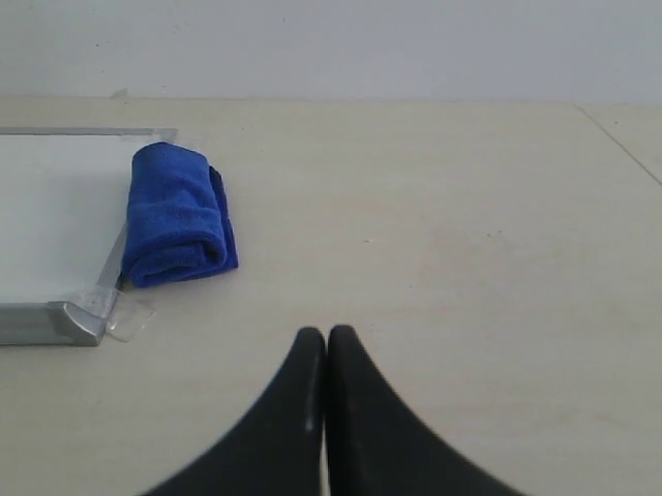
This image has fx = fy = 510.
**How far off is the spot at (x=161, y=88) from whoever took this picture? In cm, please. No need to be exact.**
64

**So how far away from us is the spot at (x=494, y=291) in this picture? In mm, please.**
388

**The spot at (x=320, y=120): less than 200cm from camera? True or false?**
True.

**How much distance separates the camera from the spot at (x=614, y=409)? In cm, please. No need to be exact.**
31

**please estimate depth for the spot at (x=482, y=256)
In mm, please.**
421

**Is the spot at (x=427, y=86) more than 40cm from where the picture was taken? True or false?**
True.

